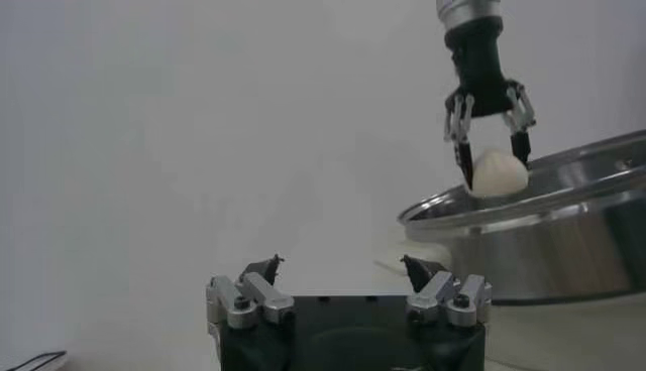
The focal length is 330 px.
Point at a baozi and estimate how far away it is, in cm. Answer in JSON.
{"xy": [499, 172], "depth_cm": 36.7}
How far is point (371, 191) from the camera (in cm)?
63.0
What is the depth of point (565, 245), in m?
0.219
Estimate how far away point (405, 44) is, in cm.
63.8
